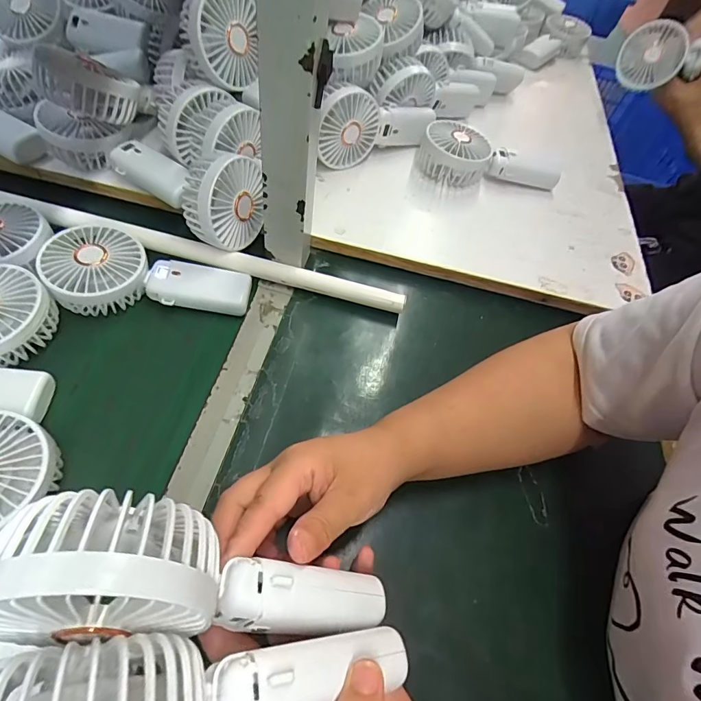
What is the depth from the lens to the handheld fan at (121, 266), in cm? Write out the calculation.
Edges: (37, 275), (248, 275)
Actual size parallel to the image plane ≈ 20.6 cm
Apparent size = 248 − 37 = 211 px
Focal length ≈ 430 px
Distance from the camera = focal length × actual size / apparent size = 430 × 20.6 / 211 = 42.0 cm
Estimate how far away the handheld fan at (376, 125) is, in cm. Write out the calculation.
Edges: (320, 118), (435, 118)
Actual size parallel to the image plane ≈ 14.3 cm
Apparent size = 435 − 320 = 115 px
Distance from the camera = focal length × actual size / apparent size = 430 × 14.3 / 115 = 53.5 cm
